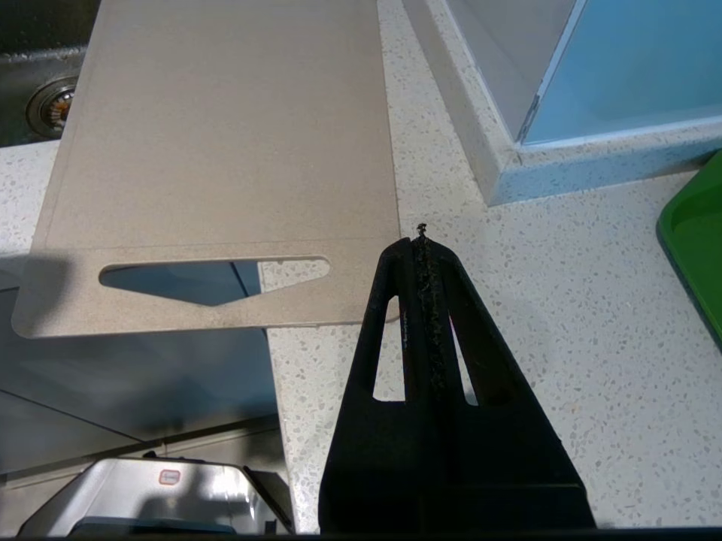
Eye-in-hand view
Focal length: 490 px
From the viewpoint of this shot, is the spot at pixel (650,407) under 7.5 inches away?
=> no
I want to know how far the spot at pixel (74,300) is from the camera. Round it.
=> From the lens, the spot at pixel (74,300) is about 12 inches away.
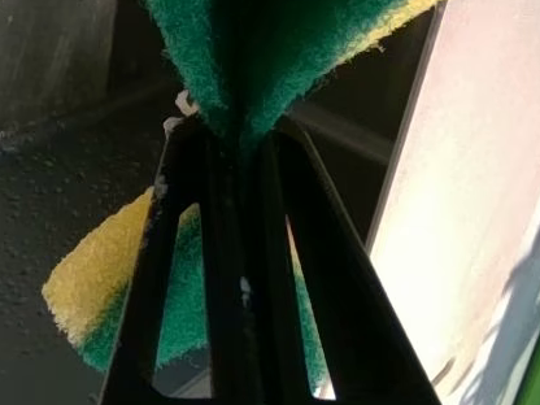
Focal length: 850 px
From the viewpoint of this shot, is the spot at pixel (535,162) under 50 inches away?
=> yes
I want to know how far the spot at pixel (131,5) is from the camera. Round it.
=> From the lens, the spot at pixel (131,5) is about 21 inches away.
